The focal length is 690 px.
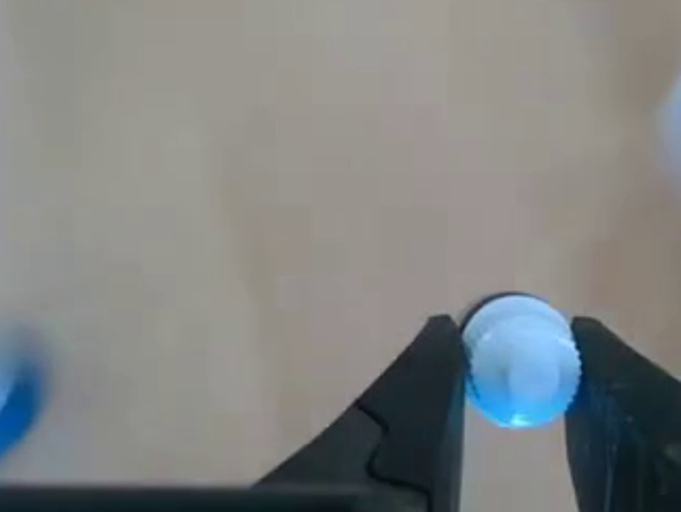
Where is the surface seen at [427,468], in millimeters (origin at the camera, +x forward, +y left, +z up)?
(63, -8, -20)

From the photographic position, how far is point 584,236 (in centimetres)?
21.4

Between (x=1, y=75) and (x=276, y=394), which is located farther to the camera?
(x=1, y=75)

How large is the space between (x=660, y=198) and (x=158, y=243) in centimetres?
16.2

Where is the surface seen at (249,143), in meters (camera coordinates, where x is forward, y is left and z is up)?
(0.223, 0.028, 0.036)

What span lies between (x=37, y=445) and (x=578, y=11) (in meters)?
0.223

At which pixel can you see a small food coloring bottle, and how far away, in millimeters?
[514,366], 88 millimeters

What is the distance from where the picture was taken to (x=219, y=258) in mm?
211

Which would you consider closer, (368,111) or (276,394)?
(276,394)

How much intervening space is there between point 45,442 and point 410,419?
155mm

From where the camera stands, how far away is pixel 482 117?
0.743 feet

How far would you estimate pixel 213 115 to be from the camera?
22.5 centimetres

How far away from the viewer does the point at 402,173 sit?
220mm

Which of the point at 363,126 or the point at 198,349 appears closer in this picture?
the point at 198,349

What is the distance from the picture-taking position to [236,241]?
213 millimetres

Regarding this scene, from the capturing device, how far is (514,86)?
0.756ft

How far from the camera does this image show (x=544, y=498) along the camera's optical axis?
19.0 cm

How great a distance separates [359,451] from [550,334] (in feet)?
0.122
